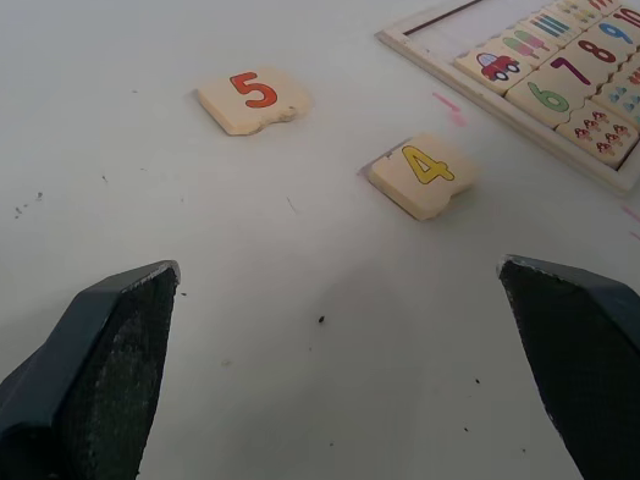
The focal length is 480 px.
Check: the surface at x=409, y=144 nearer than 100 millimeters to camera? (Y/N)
N
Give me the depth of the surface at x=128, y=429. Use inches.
about 3 inches
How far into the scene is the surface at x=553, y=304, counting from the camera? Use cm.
about 9 centimeters
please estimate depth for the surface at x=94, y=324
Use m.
about 0.07 meters
